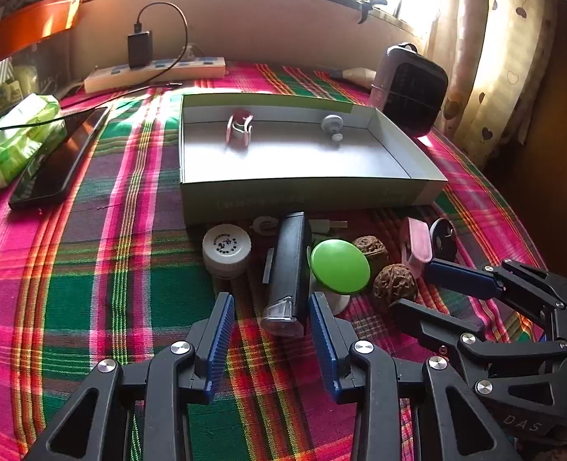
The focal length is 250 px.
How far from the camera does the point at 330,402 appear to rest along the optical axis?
0.107 metres

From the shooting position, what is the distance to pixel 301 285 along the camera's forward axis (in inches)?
4.60

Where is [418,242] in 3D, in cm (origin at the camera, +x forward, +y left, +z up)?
(16.3, -9.8, -0.8)

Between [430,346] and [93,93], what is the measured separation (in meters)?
0.523

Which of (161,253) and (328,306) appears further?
(161,253)

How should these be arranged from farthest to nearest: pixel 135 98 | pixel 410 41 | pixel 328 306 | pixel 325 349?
pixel 410 41
pixel 135 98
pixel 328 306
pixel 325 349

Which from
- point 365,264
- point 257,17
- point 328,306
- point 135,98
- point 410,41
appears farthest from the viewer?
point 410,41

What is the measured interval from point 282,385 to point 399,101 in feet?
1.199

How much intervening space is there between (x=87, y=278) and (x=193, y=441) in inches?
4.41

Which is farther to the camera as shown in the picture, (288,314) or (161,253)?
(161,253)

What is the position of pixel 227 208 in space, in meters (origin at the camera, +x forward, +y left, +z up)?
(0.156, 0.035, 0.014)

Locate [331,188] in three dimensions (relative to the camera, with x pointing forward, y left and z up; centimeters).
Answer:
(17.2, -3.3, 2.9)

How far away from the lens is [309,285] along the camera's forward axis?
128 millimetres

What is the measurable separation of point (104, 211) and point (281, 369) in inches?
6.32

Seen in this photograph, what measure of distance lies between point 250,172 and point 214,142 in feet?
0.178

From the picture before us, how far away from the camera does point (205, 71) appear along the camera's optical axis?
345 millimetres

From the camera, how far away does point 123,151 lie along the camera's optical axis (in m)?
0.198

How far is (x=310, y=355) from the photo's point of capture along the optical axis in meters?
0.122

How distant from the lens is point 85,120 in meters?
0.214

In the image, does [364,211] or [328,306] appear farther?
[364,211]

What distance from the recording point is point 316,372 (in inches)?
4.60

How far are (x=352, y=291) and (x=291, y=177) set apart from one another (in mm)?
76

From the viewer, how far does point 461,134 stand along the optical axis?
74.9cm
